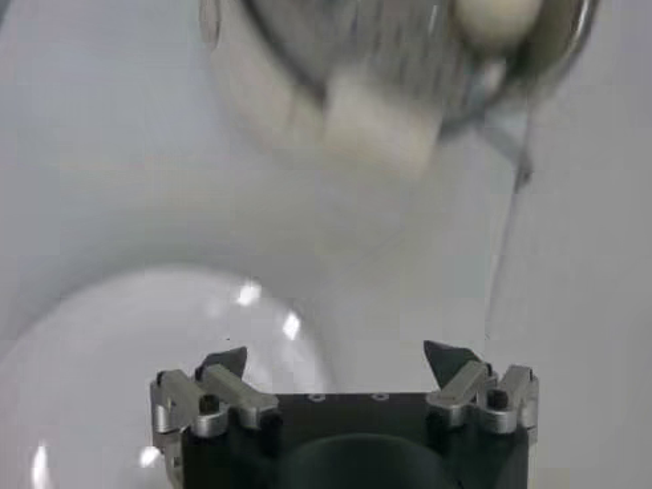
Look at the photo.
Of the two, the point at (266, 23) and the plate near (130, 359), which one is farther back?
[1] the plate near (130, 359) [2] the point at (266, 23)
[1]
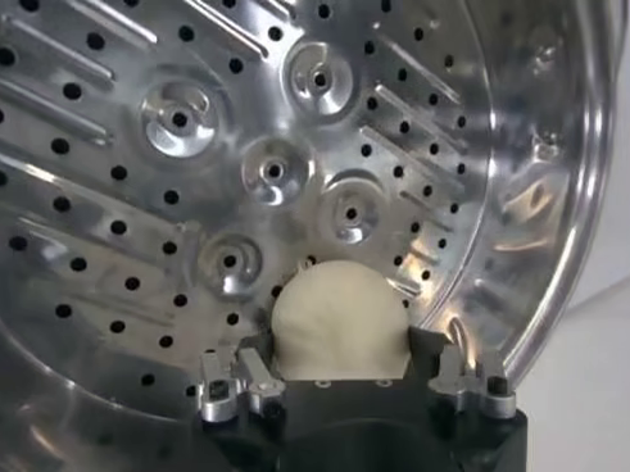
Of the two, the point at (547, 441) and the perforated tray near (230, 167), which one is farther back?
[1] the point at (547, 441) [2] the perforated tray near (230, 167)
[1]
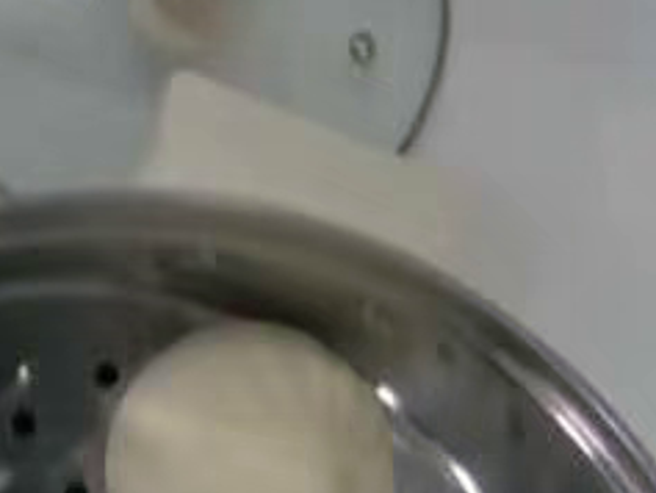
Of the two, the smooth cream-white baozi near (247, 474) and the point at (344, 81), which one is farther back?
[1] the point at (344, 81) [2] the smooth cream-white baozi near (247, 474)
[1]
